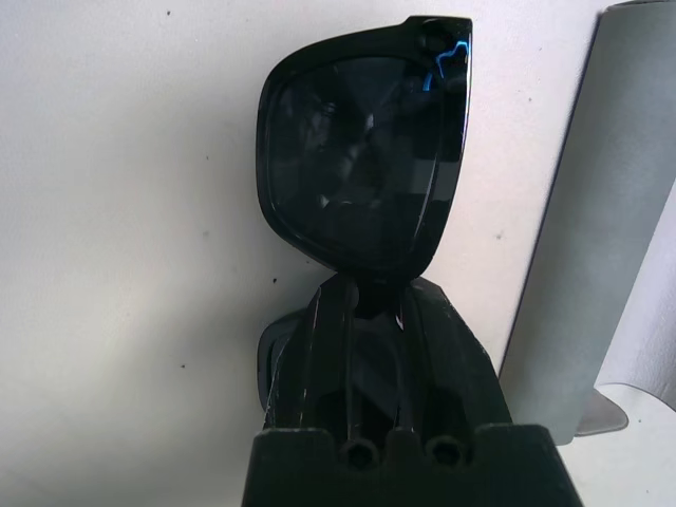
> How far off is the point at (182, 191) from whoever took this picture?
Roughly 11.3 cm.
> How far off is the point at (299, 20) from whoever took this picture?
Roughly 10.4 cm.
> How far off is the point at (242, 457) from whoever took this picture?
Roughly 15.8 cm.
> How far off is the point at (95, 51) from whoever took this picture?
Roughly 9.5 cm.
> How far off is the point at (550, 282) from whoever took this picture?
Roughly 14.1 cm.
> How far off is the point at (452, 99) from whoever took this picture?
Roughly 9.8 cm.
